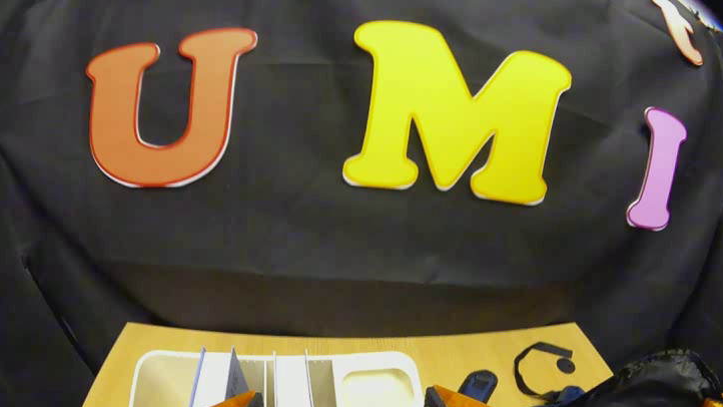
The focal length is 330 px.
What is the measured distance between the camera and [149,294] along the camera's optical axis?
48.8 centimetres

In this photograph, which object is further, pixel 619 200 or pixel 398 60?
pixel 619 200

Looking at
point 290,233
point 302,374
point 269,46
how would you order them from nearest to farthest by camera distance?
point 302,374
point 269,46
point 290,233

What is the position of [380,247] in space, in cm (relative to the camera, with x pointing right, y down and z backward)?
(2.9, 7.5, -48.1)

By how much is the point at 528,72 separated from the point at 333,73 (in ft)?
0.907

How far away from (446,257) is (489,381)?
0.284m

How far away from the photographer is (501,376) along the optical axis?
484 millimetres

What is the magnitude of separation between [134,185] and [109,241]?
0.461 feet

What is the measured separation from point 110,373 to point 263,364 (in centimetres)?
37.7

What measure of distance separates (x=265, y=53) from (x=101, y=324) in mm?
713

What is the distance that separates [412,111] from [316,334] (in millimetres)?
478

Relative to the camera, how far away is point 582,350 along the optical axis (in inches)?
21.51

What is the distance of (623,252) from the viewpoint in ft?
1.664

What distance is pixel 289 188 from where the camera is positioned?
43.3 centimetres

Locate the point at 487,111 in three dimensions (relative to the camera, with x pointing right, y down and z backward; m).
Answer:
(0.174, -0.153, -0.408)

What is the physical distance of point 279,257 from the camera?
1.551ft

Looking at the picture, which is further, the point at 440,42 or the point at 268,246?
the point at 268,246

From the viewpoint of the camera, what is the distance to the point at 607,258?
0.519 meters

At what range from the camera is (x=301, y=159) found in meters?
0.420

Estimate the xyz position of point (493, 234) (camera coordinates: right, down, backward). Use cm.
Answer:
(21.8, 5.0, -49.2)

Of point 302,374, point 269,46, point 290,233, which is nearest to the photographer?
point 302,374

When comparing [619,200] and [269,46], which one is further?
[619,200]

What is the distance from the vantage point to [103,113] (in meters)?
0.352
